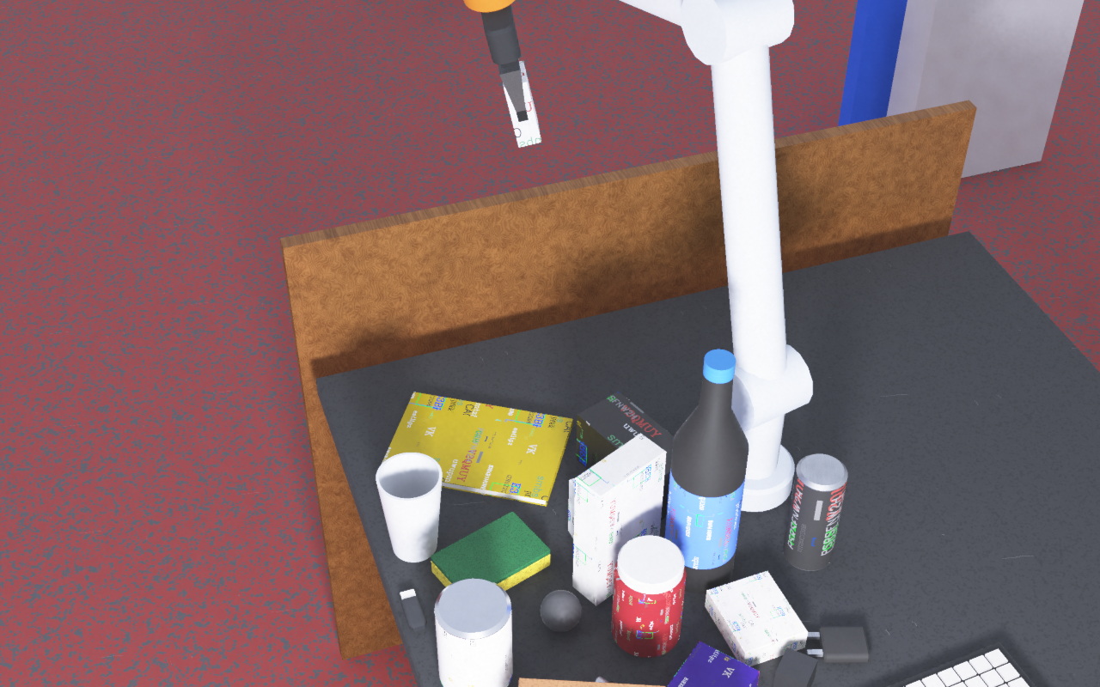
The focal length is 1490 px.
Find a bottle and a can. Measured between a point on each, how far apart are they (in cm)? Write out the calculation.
Bottle: pixel (708, 480), depth ~ 147.1 cm
Can: pixel (815, 511), depth ~ 154.3 cm
Difference across the image ~ 12.4 cm
Depth difference = 154.3 - 147.1 = 7.2 cm
Total distance = sqrt(difference across the image**2 + depth difference**2) = sqrt(12.4**2 + 7.2**2) = 14.3 cm
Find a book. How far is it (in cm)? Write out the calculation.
Position in the image: (485, 446)
Edges: (395, 433), (560, 462)
Span in the image = sqrt((560 - 395)**2 + (462 - 433)**2) = 168 px
Actual span ~ 19.8 cm
Depth = focal length * actual span / span in the image = 1490 * 19.8 / 168 = 175.6 cm
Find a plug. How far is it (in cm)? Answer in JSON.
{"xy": [840, 644], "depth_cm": 152.1}
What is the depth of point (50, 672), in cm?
227.7
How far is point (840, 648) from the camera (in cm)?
151.7
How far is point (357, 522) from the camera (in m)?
2.111
